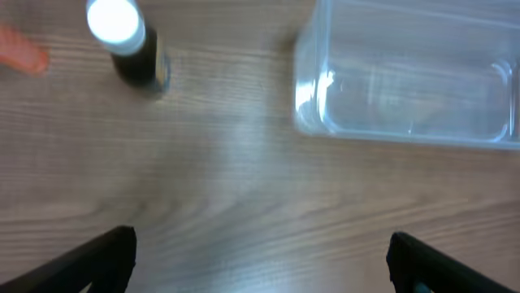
Current distance from fingertips to the container located at (407, 62)? Tell me briefly.
Around 32 cm, I'd say.

